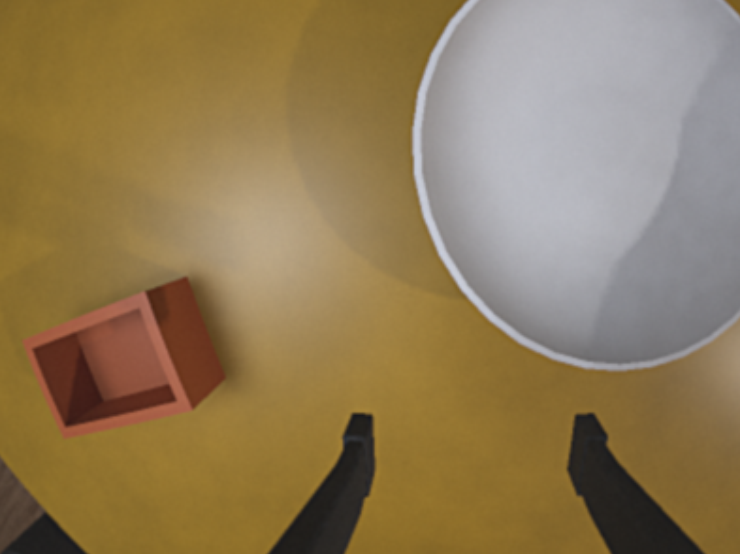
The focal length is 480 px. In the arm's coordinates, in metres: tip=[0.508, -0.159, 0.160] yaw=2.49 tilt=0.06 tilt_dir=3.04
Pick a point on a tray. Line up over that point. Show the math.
Tray: pixel (127, 362)
Spot straight below the gripper: (453, 349)
Offset right in the picture ≈ -0.191 m
Offset up in the picture ≈ -0.016 m
Picture right, in the arm's axes = (cos(yaw), sin(yaw)) = (cos(2.49), sin(2.49)) = (-0.795, 0.606)
Picture up, in the arm's axes = (-sin(yaw), cos(yaw)) = (-0.606, -0.795)
Move = offset right × picture right + offset up × picture up = -0.191 × (-0.795, 0.606) + (-0.016) × (-0.606, -0.795) = (0.162, -0.103) m
Target = tip + move = (0.508, -0.159) + (0.162, -0.103) = (0.670, -0.262) m
Length of the move = √(0.162² + (-0.103)²) = 0.192 m
Lined up before moving (within 0.02 m)? 0.192 ≥ 0.02, so no
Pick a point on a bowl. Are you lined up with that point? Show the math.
Bowl: pixel (605, 159)
Spot straight below the gripper: (453, 349)
Offset right in the picture ≈ 0.075 m
Offset up in the picture ≈ 0.099 m
Picture right, in the arm's axes = (cos(yaw), sin(yaw)) = (cos(2.49), sin(2.49)) = (-0.795, 0.606)
Picture up, in the arm's axes = (-sin(yaw), cos(yaw)) = (-0.606, -0.795)
Move = offset right × picture right + offset up × picture up = 0.075 × (-0.795, 0.606) + 0.099 × (-0.606, -0.795) = (-0.120, -0.033) m
Target = tip + move = (0.508, -0.159) + (-0.120, -0.033) = (0.388, -0.192) m
Length of the move = √((-0.120)² + (-0.033)²) = 0.124 m
Lined up (within 0.02 m)? 0.124 ≥ 0.02, so no
